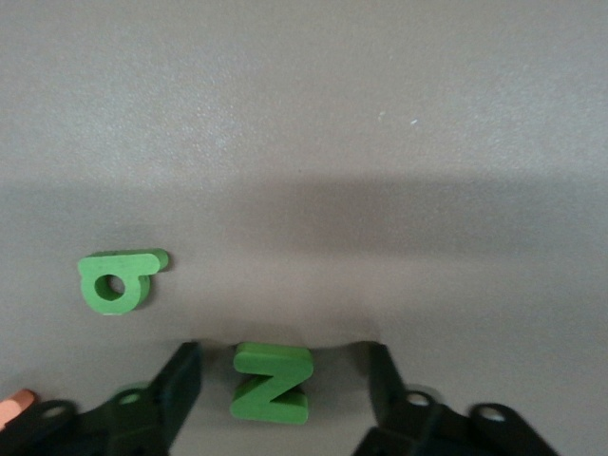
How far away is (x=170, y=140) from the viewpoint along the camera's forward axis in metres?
0.14

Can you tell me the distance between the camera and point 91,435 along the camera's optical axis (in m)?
0.10

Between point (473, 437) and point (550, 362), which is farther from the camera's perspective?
point (550, 362)

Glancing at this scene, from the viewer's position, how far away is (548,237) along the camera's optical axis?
0.14 meters

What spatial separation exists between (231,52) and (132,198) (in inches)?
2.64

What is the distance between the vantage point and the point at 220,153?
140 millimetres

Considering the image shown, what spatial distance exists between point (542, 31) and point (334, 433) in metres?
0.18

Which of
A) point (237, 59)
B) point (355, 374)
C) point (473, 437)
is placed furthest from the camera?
point (355, 374)

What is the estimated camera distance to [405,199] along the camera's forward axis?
0.14 m

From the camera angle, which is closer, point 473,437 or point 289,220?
point 473,437

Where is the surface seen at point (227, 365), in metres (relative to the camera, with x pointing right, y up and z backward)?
(-0.034, -0.056, -0.155)

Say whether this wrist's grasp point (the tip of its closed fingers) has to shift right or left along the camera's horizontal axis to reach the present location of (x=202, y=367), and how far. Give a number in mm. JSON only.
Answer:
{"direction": "left", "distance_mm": 34}

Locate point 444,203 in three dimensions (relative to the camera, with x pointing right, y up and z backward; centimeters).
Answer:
(5.3, 1.1, -14.2)

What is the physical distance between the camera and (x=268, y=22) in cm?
13.3

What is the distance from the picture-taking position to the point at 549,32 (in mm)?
132

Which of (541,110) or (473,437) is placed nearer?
(473,437)

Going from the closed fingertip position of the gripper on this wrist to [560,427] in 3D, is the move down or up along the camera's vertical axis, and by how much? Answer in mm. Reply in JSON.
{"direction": "down", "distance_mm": 22}

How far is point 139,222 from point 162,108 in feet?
0.15

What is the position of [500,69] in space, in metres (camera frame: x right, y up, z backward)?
(0.071, 0.060, -0.134)

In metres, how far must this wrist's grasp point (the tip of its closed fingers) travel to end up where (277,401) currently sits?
0.02

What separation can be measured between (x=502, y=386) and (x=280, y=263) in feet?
0.35

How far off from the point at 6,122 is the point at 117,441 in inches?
5.03

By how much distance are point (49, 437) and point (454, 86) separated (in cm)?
16.6

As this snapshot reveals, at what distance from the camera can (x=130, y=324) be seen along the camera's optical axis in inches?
6.01

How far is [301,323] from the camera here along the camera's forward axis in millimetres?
151

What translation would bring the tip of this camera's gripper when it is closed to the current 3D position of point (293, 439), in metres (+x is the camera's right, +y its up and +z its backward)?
(0.004, -0.029, 0.004)

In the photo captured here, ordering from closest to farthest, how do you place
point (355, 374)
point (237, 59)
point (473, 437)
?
1. point (473, 437)
2. point (237, 59)
3. point (355, 374)
